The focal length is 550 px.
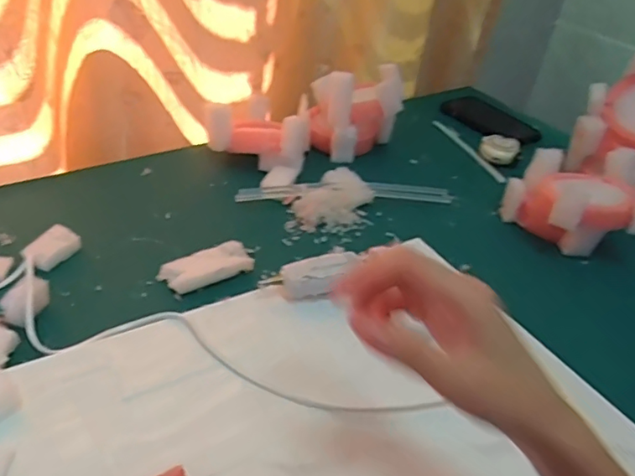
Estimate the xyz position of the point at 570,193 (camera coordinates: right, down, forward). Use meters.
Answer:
(0.263, -0.047, 0.595)

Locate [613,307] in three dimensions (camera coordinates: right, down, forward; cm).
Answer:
(33.1, 7.9, 64.3)

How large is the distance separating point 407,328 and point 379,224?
0.38m

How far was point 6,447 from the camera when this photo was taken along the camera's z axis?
1.204 ft

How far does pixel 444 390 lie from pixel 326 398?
17.1 centimetres

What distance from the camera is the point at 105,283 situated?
1.711 feet

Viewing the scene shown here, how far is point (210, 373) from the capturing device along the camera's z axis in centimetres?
44.1

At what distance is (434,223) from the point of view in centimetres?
66.8

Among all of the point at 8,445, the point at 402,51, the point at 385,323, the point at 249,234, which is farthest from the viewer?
the point at 402,51

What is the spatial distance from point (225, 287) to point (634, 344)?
480 mm

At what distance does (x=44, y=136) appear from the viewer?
24.67 inches

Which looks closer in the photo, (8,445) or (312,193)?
(8,445)

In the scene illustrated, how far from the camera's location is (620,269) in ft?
2.01

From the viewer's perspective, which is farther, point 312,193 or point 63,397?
point 312,193

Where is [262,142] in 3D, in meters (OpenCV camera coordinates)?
(-0.069, -0.119, 0.684)

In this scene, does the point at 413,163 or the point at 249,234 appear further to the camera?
the point at 413,163

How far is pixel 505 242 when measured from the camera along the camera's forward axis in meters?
0.67

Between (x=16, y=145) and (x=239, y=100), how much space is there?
288 mm

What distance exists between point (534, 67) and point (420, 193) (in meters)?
0.71

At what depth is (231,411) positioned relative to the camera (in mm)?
419

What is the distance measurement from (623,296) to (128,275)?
0.53m

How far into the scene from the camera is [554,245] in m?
0.65

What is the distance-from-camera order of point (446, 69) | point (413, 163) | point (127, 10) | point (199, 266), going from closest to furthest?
point (199, 266) → point (127, 10) → point (413, 163) → point (446, 69)
